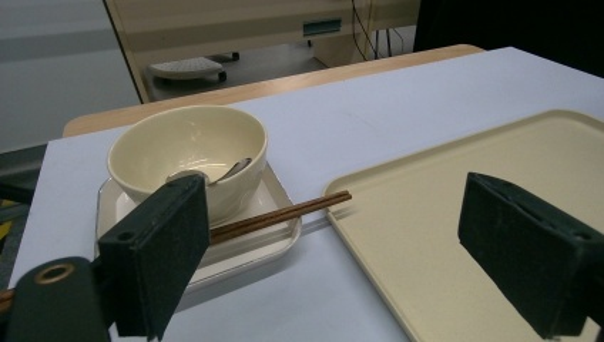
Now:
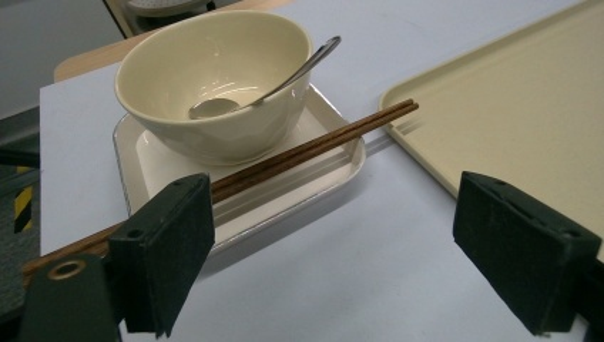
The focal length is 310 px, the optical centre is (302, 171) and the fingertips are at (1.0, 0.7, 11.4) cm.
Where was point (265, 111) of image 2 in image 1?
[219, 190]
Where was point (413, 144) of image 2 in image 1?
[343, 228]
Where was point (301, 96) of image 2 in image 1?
[251, 179]
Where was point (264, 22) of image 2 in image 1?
[235, 116]
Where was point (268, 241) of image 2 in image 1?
[207, 297]
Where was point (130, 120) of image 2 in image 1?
[114, 182]
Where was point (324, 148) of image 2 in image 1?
[267, 223]
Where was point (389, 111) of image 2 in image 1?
[327, 199]
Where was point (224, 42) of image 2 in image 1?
[203, 127]
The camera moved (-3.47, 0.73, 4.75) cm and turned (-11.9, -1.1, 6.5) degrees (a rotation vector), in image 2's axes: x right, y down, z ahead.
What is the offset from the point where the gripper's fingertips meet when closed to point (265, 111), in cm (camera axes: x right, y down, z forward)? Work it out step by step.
Match in image 1: (219, 190)
Lens distortion: small
With the camera's turn undone = (219, 190) rotated by (11.9, 1.1, -6.5) degrees = (224, 134)
Parallax in x = 224 - 265 = -41 px
Pixels from centre = 224 - 302 = -78 px
Depth = (focal length * move right - pixels from centre * move ahead) / parallax = (310 * (-3.47) - (-78) * 4.75) / (-41) = (-1075.7 - (-370.5)) / (-41) = -705.2 / (-41) = 17.2 cm
Right of the camera = (x - centre x) * depth / focal length = (265 - 302) * 17.2 / 310 = -2.1 cm
Down from the camera = (y - centre y) * depth / focal length = (111 - 171) * 17.2 / 310 = -3.3 cm
From the fingertips = (right, down, depth) - fingertips = (-2.1, -3.3, 17.2) - (1.0, 0.7, 11.4) = (-3.1, -4.0, 5.8) cm
If I closed now, would that point be between the fingertips? no
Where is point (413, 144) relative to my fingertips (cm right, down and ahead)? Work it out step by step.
Match in image 1: (343, 228)
Lens distortion: small
With the camera's turn undone = (343, 228) rotated by (11.9, 1.1, -6.5) degrees = (351, 158)
Parallax in x = 351 - 413 = -62 px
Pixels from centre = 351 - 302 = 49 px
Depth = (focal length * move right - pixels from centre * move ahead) / parallax = (310 * (-3.47) - 49 * 4.75) / (-62) = (-1075.7 - 232.75) / (-62) = -1308.45 / (-62) = 21.1 cm
Right of the camera = (x - centre x) * depth / focal length = (413 - 302) * 21.1 / 310 = 7.6 cm
Down from the camera = (y - centre y) * depth / focal length = (144 - 171) * 21.1 / 310 = -1.8 cm
From the fingertips = (right, down, depth) - fingertips = (7.6, -1.8, 21.1) - (1.0, 0.7, 11.4) = (6.6, -2.5, 9.7) cm
If I closed now, would that point be between the fingertips? no
